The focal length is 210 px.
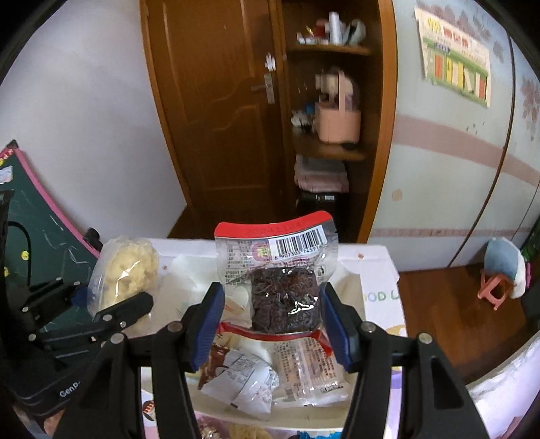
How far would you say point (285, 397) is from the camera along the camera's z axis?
8.03 inches

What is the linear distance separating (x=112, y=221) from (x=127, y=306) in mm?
1084

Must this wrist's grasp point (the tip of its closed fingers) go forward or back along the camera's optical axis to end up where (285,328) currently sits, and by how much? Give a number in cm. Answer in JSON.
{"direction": "back", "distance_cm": 2.4}

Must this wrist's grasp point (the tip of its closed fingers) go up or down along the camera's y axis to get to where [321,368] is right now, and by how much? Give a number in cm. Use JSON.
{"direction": "down", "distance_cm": 13.5}

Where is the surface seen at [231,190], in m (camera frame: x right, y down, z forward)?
(-0.305, -0.331, 1.580)

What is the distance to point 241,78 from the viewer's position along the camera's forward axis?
986 mm

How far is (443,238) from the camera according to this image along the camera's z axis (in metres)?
0.87

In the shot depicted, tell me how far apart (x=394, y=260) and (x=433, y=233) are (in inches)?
11.24

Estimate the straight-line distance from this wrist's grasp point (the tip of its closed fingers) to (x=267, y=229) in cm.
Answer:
3.9

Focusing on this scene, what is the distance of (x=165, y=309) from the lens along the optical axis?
0.963 ft

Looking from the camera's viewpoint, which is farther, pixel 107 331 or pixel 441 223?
pixel 441 223

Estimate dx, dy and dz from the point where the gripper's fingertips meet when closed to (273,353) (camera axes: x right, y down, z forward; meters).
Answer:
(0.002, 0.130, 0.121)

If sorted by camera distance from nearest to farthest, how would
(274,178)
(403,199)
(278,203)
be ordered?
1. (403,199)
2. (274,178)
3. (278,203)

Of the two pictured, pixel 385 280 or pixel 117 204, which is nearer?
pixel 385 280

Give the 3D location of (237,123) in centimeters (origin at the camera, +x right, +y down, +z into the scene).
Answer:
(-21.4, -71.4, 120.3)

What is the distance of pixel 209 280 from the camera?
0.38 metres

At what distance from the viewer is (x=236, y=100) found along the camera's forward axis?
3.590 ft

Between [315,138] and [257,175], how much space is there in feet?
2.26

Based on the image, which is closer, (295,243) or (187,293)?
(295,243)

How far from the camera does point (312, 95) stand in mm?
1009

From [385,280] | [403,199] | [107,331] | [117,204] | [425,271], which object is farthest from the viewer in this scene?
[425,271]

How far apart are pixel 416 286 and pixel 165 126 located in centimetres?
200.8

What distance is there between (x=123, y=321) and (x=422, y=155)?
0.92 m

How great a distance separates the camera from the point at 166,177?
53.44 inches

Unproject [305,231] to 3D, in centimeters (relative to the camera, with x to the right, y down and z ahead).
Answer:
(2.2, -0.1, 13.1)

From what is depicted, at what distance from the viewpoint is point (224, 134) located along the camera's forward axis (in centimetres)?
126.5

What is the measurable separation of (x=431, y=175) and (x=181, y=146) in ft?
5.10
